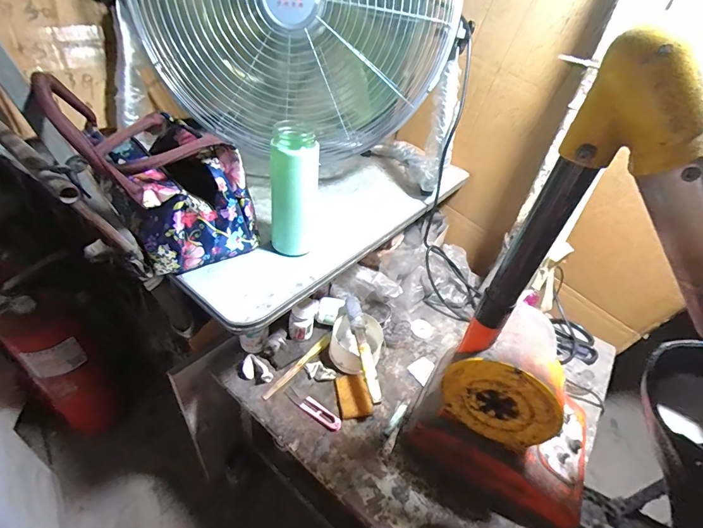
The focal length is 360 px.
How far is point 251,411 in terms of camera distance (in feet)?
1.824

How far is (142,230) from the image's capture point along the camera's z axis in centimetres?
47.0

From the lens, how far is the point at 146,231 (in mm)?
468

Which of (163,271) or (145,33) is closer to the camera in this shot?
(163,271)

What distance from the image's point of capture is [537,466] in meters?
0.453

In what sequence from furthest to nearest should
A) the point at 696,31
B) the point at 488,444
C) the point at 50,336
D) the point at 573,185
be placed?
the point at 50,336, the point at 696,31, the point at 488,444, the point at 573,185

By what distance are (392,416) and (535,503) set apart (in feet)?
0.696

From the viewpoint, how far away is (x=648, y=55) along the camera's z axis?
22.3 cm

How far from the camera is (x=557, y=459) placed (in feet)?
1.551

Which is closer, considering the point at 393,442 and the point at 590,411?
the point at 393,442

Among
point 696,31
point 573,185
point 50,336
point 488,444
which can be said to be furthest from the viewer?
point 50,336

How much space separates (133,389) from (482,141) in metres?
0.949

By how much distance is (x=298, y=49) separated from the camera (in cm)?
54.4

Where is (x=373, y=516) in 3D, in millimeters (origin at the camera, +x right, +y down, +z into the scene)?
(29, 326, 469)

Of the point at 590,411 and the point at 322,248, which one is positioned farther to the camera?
the point at 590,411

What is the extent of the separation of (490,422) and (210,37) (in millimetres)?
660

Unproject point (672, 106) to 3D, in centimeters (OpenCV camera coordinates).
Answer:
(19.8, -9.8, 22.4)

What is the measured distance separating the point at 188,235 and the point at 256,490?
2.021 feet

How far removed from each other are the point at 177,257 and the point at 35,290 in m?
0.465

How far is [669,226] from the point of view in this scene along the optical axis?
264mm

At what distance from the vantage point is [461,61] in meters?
0.599

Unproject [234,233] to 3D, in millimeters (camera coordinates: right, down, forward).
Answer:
(-162, -41, 499)

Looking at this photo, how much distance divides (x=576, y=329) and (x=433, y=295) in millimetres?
293
